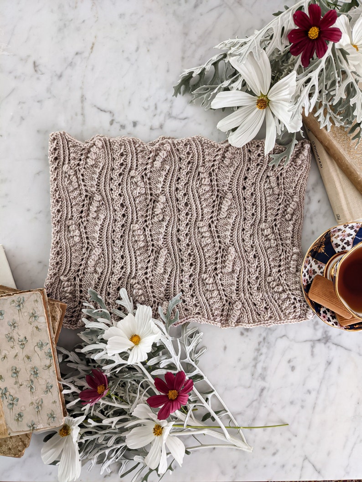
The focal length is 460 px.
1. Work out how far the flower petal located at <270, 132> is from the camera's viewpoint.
About 50.3 centimeters.
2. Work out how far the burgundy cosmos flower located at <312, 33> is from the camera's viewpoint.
About 45.4 centimeters.
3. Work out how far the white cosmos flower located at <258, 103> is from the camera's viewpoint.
About 50.9 centimeters.
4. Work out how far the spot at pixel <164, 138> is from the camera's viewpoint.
About 56.1 centimeters.
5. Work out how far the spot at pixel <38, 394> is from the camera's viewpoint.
About 50.3 centimeters.
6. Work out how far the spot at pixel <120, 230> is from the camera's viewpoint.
About 55.2 centimeters.
